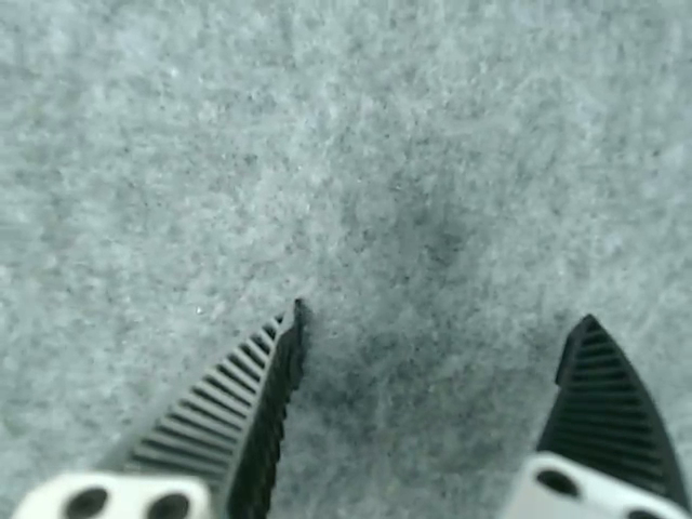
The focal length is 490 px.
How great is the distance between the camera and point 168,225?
115mm

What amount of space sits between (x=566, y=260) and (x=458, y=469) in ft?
0.229

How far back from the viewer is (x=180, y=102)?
110 mm

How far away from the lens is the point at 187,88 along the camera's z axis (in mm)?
110

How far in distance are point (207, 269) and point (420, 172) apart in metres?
0.058

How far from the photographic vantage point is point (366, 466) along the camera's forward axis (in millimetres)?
141

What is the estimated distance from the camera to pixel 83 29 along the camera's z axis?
0.340ft

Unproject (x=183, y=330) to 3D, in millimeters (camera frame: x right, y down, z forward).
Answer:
(-38, 19, 121)

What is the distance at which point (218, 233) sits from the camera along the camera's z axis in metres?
0.118

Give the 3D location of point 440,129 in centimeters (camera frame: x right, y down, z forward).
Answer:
(2.6, -3.2, 12.4)

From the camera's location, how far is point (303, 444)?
0.135 meters

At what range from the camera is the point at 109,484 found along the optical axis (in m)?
0.073

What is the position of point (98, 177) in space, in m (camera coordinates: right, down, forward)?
(-0.053, -0.017, 0.110)

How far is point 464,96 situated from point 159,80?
0.238ft

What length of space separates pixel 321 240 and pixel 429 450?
0.072 m

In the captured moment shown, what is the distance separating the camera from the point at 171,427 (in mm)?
88

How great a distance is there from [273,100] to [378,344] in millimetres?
69

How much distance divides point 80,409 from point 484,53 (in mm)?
132
